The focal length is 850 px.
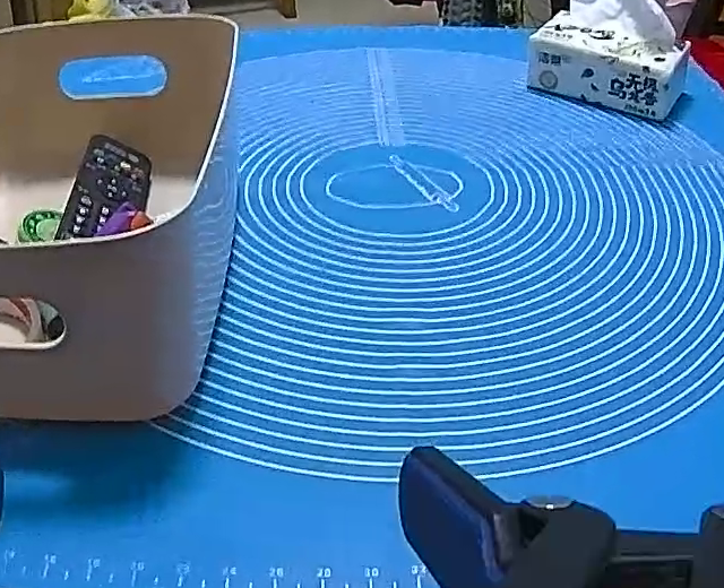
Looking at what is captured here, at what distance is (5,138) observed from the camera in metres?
0.577

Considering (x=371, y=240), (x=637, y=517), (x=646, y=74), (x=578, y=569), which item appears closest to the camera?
(x=578, y=569)

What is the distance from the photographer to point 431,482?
13.1 cm

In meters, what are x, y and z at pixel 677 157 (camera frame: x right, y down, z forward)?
(0.257, -0.105, 0.641)

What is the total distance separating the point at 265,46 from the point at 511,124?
0.950 feet

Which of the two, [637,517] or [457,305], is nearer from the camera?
[637,517]

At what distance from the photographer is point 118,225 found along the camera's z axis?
18.45 inches

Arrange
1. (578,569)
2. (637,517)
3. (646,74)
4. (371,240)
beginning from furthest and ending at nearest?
(646,74) > (371,240) > (637,517) > (578,569)

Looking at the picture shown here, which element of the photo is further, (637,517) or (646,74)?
(646,74)

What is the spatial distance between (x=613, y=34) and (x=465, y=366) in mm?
410

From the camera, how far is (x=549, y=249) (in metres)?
0.534

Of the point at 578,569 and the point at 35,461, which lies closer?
the point at 578,569

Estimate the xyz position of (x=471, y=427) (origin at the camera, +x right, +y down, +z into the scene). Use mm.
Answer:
(54, 65, 408)

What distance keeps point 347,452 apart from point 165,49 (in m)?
0.330

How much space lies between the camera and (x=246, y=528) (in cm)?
35.6

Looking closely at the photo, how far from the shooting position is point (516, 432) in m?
0.405

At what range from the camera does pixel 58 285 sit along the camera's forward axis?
334mm

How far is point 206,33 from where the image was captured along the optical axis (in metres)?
0.558

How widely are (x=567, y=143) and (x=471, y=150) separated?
82 millimetres

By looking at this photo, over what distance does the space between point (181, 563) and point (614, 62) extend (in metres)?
0.549

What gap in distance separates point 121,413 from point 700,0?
140.5cm

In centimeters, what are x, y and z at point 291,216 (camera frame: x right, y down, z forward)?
(-4.7, -5.2, 56.4)

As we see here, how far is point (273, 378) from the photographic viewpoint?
43.5 centimetres
